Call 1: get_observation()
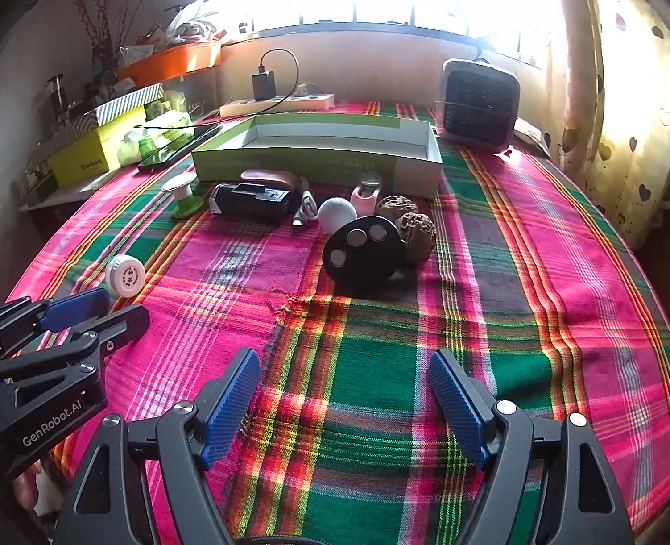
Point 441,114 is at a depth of 12 in.
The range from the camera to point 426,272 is 6 in.
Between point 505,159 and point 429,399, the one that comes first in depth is point 429,399.
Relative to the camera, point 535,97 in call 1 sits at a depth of 18 in.
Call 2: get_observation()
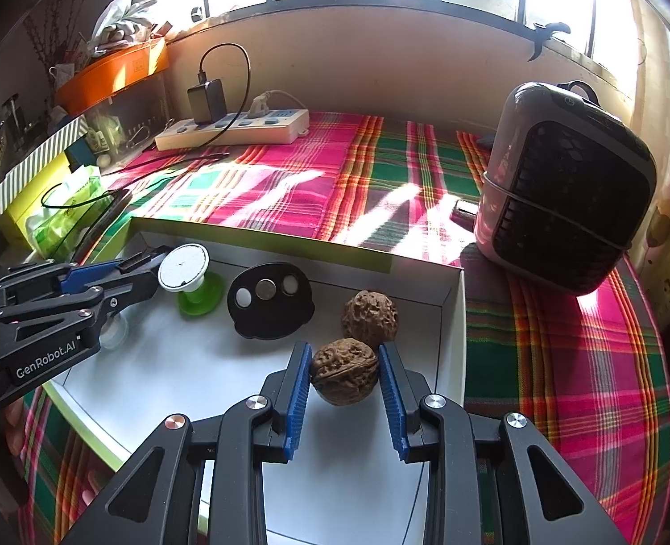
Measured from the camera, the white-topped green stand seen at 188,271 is 5 in away.
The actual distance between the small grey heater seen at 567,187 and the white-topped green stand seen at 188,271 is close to 8 in.
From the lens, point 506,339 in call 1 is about 5 in away.
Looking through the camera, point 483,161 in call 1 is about 12 in away.
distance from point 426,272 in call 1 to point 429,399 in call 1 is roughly 3 in
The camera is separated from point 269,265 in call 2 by 6 in.
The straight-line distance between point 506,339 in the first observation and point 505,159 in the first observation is 13 in.
